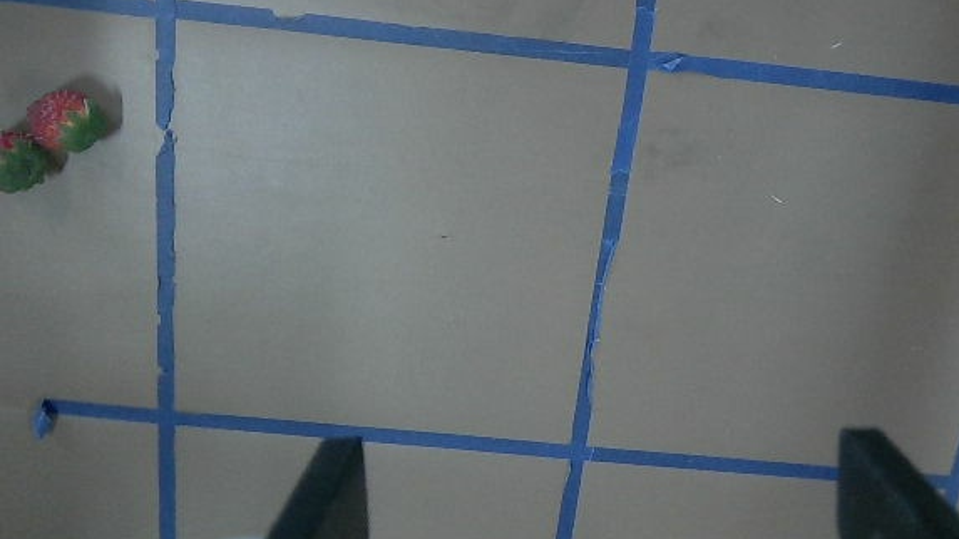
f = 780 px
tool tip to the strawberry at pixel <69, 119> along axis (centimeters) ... 22.5
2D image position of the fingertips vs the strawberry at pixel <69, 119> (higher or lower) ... lower
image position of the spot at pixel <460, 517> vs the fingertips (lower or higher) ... lower
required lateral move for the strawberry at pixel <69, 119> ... left
